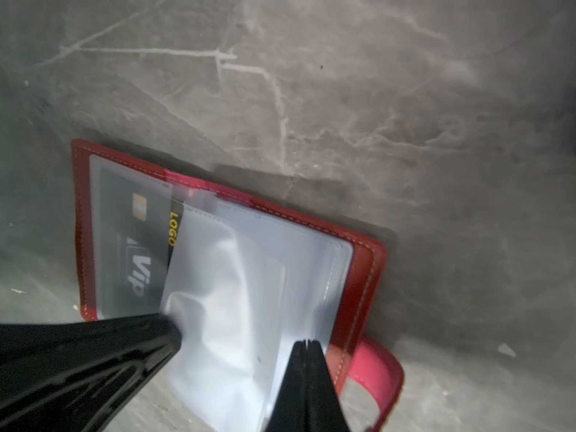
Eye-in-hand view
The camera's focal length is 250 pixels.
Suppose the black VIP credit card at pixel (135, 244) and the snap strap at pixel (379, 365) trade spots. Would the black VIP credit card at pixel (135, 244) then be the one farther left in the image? no
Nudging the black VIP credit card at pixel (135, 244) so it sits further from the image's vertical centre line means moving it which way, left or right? left
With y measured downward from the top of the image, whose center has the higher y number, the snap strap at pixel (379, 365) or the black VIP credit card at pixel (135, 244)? the snap strap
